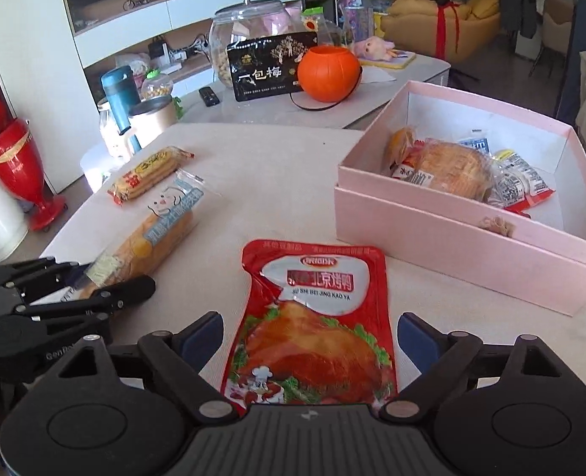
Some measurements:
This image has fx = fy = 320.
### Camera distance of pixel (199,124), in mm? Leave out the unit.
434

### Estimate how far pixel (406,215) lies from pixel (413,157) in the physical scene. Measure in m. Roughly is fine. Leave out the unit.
0.12

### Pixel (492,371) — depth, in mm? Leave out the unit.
71

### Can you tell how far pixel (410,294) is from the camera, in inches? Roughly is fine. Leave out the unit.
8

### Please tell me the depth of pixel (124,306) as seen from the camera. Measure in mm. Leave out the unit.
201

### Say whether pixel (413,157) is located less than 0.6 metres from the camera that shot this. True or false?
true

